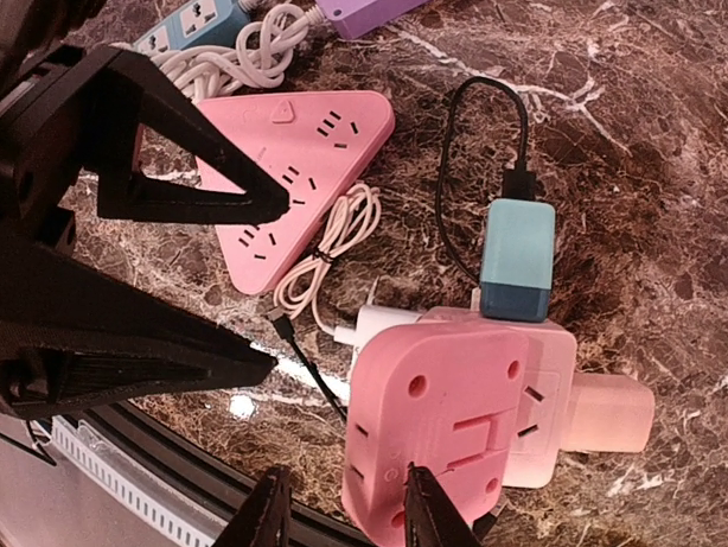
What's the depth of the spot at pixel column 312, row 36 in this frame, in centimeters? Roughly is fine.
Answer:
Roughly 27 centimeters.
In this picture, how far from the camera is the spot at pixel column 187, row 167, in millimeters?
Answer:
Its depth is about 299 millimeters.
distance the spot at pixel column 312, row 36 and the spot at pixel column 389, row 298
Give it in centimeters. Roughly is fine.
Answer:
approx 20 centimeters
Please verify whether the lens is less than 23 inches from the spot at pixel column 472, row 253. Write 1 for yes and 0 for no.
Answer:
1
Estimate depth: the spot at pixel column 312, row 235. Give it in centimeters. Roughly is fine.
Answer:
Approximately 25 centimeters.
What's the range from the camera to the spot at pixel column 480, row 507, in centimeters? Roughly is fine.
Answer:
That's 12 centimeters.
